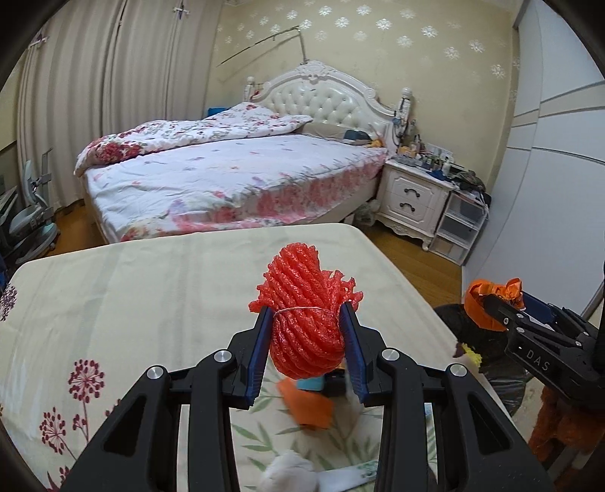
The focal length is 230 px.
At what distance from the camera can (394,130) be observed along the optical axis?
1.643 m

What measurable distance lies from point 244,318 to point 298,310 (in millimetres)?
152

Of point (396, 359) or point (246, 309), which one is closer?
point (396, 359)

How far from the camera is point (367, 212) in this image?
1.496 metres

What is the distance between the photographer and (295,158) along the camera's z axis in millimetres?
945

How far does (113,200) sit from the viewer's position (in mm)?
485

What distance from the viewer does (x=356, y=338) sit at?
0.284ft

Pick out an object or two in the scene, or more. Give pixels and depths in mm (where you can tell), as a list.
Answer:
- tabletop [151,288]: 249 mm
- red foam net [306,314]

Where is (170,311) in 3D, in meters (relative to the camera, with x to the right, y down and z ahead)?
(-0.156, 0.065, 0.229)

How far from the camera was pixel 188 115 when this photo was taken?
2226 mm

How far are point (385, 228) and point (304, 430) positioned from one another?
5.971ft

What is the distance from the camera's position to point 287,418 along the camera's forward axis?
0.524ft

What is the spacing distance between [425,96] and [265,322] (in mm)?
2158

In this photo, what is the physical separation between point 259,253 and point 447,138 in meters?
1.969

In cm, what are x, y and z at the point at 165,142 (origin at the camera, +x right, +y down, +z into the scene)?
(-70.7, -56.3, 91.3)

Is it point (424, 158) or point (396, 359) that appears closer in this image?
point (396, 359)

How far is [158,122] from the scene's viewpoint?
131.4 centimetres
